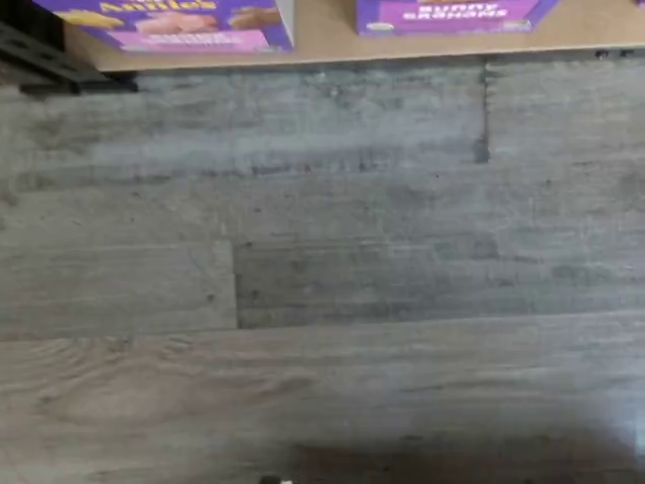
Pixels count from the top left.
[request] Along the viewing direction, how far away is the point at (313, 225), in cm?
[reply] 56.8 centimetres
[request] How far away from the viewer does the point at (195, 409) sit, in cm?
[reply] 58.5 centimetres
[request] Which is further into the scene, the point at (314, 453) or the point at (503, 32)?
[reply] The point at (314, 453)
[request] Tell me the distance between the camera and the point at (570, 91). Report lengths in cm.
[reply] 55.1 centimetres
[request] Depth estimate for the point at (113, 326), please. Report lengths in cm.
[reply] 58.4 centimetres
